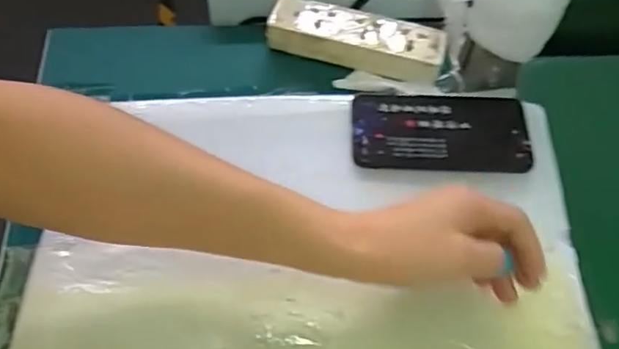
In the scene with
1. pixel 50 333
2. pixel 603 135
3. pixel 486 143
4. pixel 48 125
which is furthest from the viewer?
pixel 603 135

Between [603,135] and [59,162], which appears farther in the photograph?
[603,135]

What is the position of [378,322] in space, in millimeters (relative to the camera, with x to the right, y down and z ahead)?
(50, 107, 414)

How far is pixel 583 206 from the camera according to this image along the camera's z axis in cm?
75.7

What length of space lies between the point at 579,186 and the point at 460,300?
41.1 centimetres

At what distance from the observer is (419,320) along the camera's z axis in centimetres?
41.7

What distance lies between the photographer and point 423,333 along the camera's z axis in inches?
16.24

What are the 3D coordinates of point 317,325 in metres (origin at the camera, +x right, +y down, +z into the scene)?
(0.006, 0.109, 0.412)

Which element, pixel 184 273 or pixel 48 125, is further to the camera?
pixel 184 273

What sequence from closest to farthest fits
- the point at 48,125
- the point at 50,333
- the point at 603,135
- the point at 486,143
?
the point at 48,125 → the point at 50,333 → the point at 486,143 → the point at 603,135

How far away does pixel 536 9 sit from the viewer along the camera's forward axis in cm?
44.9

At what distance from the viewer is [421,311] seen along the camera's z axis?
0.420 meters

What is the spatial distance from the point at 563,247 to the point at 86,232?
1.181ft

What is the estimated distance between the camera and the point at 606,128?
0.698m

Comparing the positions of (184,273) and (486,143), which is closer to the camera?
(184,273)

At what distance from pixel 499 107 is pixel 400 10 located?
0.156 metres

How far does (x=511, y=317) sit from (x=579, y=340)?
0.049 meters

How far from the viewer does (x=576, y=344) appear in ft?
1.354

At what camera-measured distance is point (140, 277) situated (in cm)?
42.7

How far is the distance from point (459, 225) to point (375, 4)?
0.317 meters

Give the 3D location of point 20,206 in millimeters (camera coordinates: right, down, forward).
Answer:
(-170, 19, 335)

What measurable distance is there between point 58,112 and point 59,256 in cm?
15.3

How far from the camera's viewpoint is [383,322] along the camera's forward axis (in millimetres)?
414
